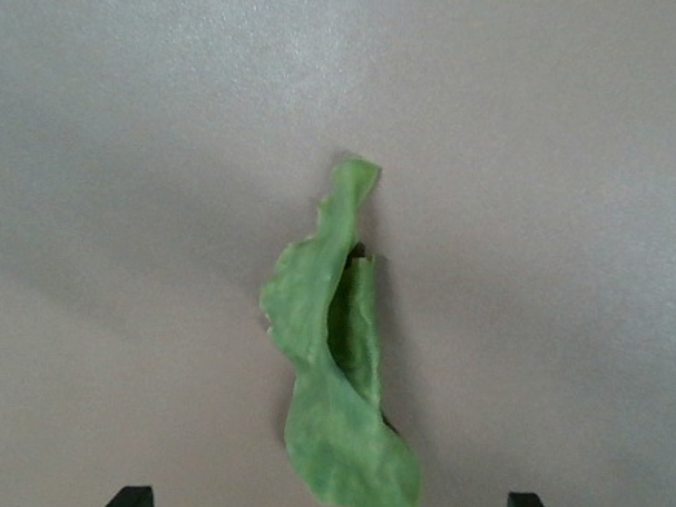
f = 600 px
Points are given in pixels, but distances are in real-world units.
(1) Measure how far the spot at column 255, row 181 and the spot at column 33, row 19 are from each other.
Solution: Approximately 105 mm
(2) How far from the camera would you say the spot at column 331, row 344 is?
Solution: Approximately 225 mm
(3) closest to cam between the spot at column 209, row 481 and the spot at column 570, row 210?
Solution: The spot at column 570, row 210
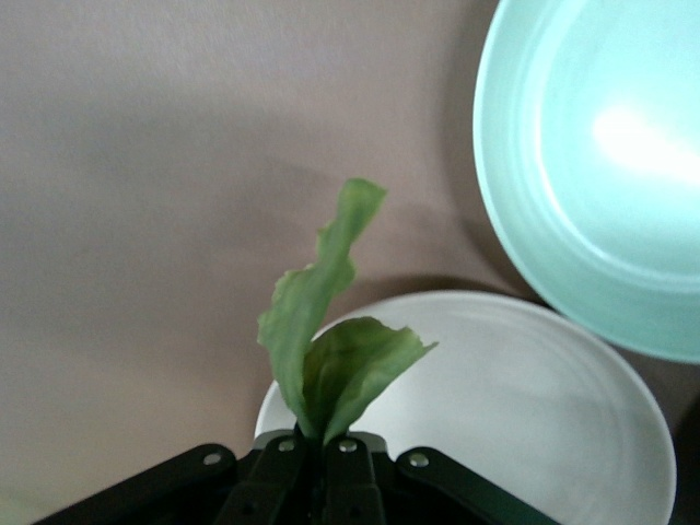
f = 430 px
(4) Measure how far the spot at column 601, row 459 and the spot at column 85, row 345 are from each other.
Solution: Approximately 282 mm
(5) How far from the camera would you say the spot at column 277, row 170 is?
Solution: Approximately 201 mm
(6) closest to cam between the spot at column 8, row 376 and the spot at column 552, row 380?
Solution: The spot at column 552, row 380
